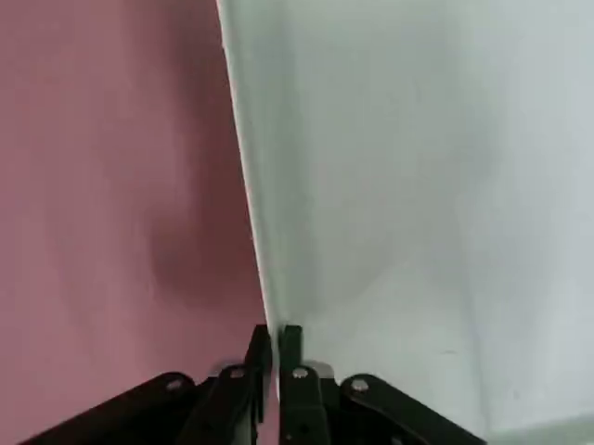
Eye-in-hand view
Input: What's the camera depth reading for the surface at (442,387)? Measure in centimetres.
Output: ~17.2 cm
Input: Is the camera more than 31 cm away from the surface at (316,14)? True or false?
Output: false
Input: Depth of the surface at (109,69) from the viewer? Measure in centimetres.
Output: ~15.4 cm
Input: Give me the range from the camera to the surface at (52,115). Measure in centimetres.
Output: ~15.5 cm
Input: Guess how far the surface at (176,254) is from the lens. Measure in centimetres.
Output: ~17.6 cm
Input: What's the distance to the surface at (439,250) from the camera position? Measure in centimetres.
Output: ~16.0 cm
